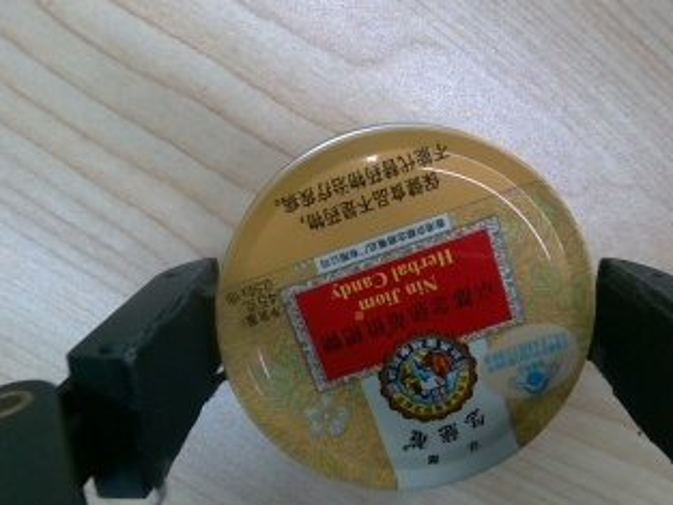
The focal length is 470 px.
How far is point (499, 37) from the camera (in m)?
0.10
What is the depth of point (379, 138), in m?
0.07
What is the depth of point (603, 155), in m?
0.10
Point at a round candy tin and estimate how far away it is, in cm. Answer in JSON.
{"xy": [405, 295], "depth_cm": 7.3}
